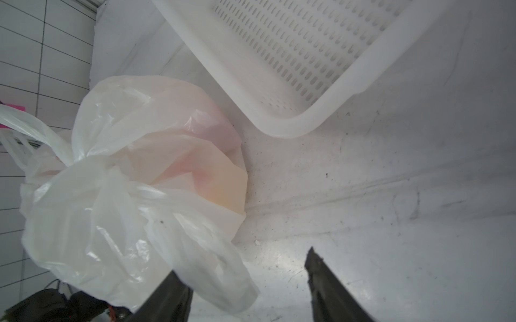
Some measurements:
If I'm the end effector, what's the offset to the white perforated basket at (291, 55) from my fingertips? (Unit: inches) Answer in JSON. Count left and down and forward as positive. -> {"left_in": -2.0, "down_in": -3.9, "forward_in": 8.5}
